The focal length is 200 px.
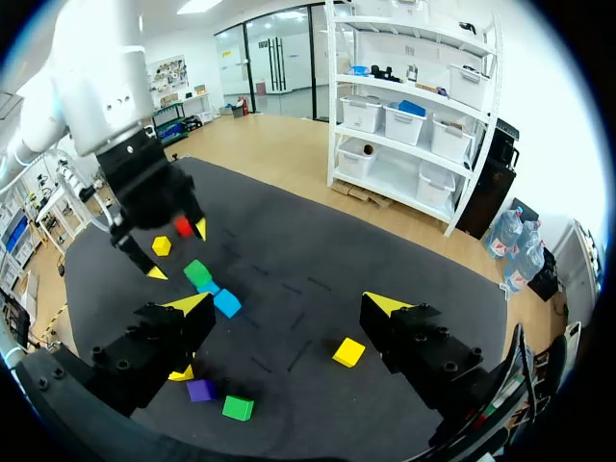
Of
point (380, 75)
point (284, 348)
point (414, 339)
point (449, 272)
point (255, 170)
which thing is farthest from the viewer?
point (255, 170)

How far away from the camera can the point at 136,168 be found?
14.3 cm

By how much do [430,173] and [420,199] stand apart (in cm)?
21.0

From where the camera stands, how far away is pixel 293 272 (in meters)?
0.344

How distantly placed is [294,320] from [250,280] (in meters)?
0.104

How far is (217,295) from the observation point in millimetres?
284

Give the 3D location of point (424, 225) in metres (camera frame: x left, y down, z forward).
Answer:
(-0.951, 0.008, 1.285)

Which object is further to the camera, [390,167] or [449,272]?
[390,167]

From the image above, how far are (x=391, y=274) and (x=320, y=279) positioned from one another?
0.413 ft

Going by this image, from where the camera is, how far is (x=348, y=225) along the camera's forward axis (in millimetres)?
414

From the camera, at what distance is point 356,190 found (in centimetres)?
155.7

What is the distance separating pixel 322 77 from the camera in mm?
2446

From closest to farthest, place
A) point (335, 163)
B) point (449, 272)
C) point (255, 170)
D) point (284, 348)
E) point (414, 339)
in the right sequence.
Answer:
point (414, 339), point (284, 348), point (449, 272), point (335, 163), point (255, 170)

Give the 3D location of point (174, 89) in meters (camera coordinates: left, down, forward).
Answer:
(2.123, -2.385, 2.513)

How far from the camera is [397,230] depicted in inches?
50.28

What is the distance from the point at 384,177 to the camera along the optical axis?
1466 mm

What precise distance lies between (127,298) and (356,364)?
0.444m

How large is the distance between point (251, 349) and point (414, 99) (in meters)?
1.714

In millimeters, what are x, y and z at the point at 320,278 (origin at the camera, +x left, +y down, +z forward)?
(-42, 91, 332)

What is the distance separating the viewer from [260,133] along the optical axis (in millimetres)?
2659

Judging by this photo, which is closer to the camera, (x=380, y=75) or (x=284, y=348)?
(x=284, y=348)

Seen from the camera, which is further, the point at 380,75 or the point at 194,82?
the point at 194,82

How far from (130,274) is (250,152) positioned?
2116 millimetres
